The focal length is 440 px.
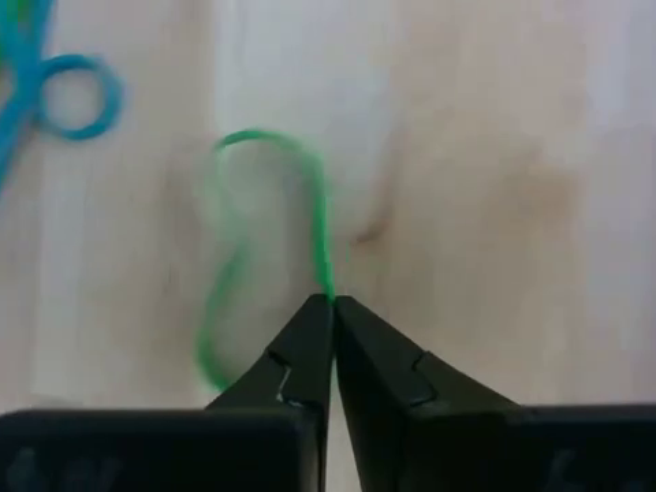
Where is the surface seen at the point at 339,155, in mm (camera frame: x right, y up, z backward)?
(3, 22, -107)

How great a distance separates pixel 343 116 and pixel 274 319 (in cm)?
5.2

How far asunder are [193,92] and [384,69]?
0.153 ft

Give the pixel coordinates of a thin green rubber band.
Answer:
(274, 217)

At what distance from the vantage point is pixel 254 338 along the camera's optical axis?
108mm

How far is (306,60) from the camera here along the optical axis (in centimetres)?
10.6

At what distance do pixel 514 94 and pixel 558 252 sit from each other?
0.127 feet

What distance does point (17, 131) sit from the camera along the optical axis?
106 mm

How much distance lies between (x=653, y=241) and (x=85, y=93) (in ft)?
0.465

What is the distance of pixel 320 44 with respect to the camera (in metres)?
0.106

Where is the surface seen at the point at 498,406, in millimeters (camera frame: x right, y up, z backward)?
(22, -21, -60)

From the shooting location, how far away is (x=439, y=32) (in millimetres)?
107

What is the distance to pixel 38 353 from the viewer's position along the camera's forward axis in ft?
0.354

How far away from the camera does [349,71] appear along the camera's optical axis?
10.7 centimetres

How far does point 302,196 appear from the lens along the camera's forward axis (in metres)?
0.107

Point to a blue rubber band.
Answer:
(2, 137)
